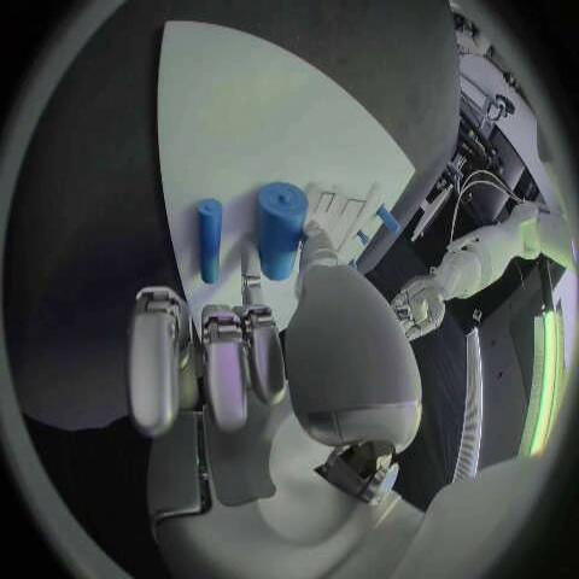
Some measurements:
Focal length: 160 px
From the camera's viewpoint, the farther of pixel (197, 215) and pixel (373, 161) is pixel (373, 161).
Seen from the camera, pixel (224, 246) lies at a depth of 11.8 centimeters.
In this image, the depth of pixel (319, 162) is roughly 11.4 centimeters.
